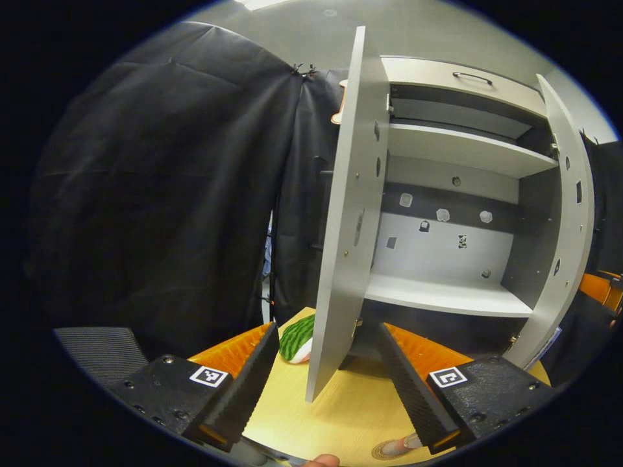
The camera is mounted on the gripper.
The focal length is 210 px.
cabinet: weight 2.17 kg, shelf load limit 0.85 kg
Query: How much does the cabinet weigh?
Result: 2.17 kg
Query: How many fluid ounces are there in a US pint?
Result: 16 fluid ounces
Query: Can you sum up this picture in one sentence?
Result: A fisheye view from between two gripper fingers shows an open, pale cabinet standing on a light wooden surface in front of black sheeting.
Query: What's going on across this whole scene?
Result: A pale cabinet with its two doors open stands on a light wood-coloured surface, showing mostly bare shelves with a few small markers or stickers on the back. Black sheeting hangs behind it on the left, and a green striped object sits beside the left door. Two dark gripper fingers with orange parts and square black-and-white markers reach in from the bottom.
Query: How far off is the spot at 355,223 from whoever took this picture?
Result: Approximately 9.4 inches
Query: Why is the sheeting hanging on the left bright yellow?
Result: It isn't yellow; it's black.
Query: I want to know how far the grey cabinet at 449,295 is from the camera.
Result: Approximately 16.6 inches
